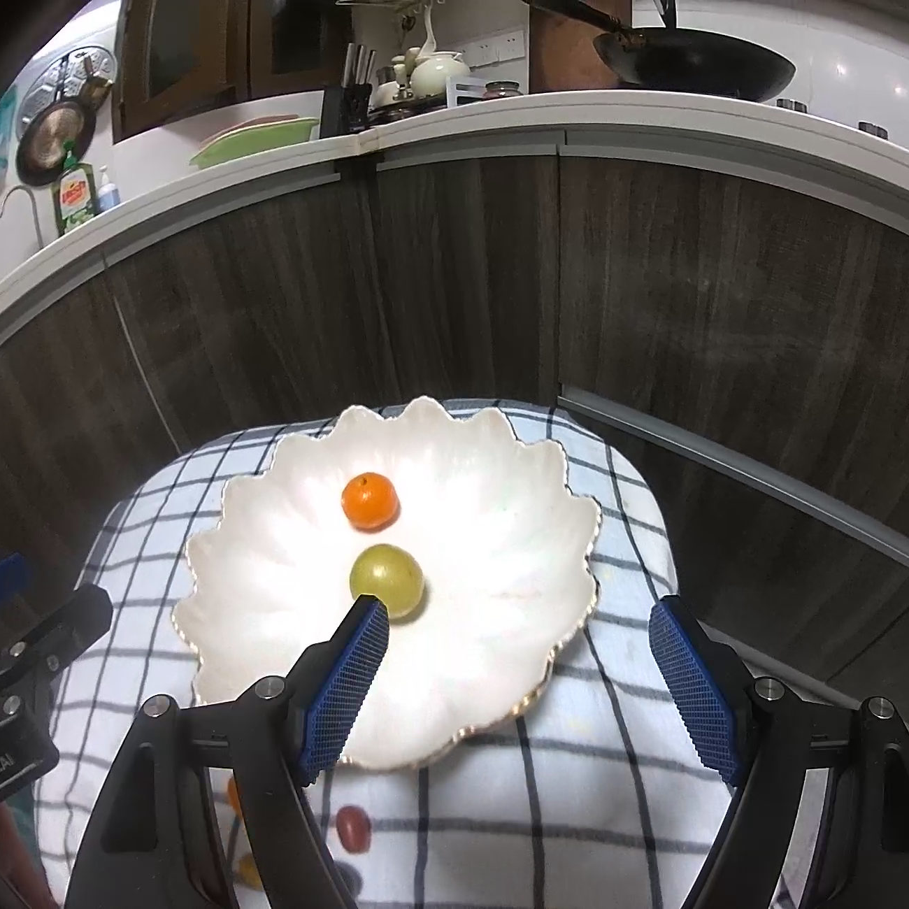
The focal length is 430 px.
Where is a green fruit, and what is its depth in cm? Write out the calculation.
Location: (386, 573)
Endpoints: (355, 560), (421, 598)
Size in pixels = √((421 - 355)² + (598 - 560)²) = 76 px
Actual size ≈ 4.6 cm
Depth = focal length × actual size / size in pixels = 430 × 4.6 / 76 = 26.0 cm
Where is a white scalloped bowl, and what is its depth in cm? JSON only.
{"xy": [495, 528], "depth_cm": 31.9}
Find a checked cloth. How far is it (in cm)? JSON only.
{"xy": [588, 803], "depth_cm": 18.0}
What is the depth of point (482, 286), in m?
0.559
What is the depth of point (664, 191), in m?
0.338
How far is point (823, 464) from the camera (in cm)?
39.1
